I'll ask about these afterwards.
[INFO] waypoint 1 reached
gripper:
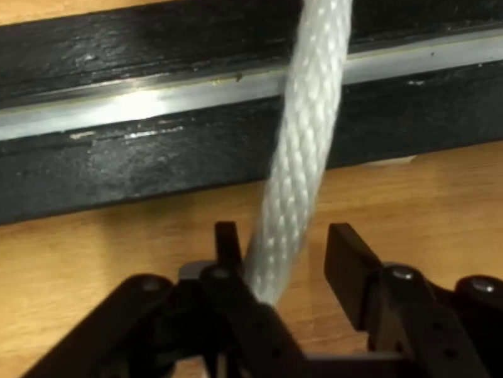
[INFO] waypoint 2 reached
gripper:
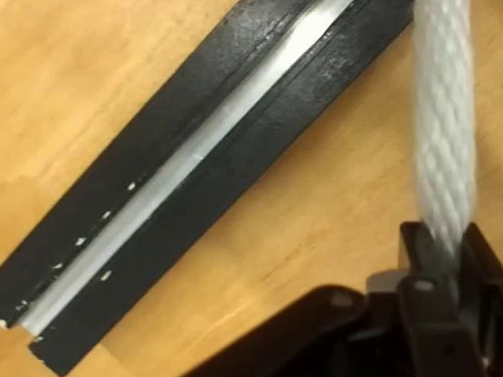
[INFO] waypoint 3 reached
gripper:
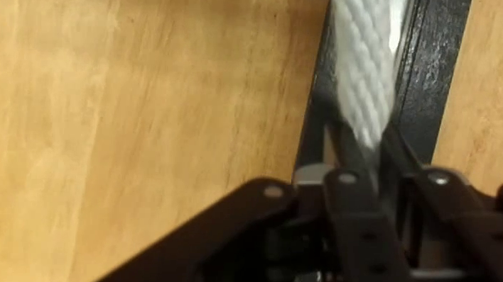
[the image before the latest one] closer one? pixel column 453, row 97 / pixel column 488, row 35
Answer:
The nearer one is pixel column 453, row 97.
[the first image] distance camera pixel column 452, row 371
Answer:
Approximately 8.4 cm.
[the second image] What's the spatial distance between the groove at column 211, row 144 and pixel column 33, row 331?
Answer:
Roughly 15.0 cm in a straight line.
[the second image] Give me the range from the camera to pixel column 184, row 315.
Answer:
About 38.6 cm from the camera.
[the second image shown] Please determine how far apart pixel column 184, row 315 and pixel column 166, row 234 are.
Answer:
Best guess: 9.0 cm.
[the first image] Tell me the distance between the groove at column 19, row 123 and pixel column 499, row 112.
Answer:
Somewhere around 16.6 cm.
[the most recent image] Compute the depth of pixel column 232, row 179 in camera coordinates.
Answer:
33.1 cm from the camera.
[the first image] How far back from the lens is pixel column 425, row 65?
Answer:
I'd say 17.3 cm.
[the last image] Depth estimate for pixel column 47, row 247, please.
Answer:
Depth: 34.6 cm.
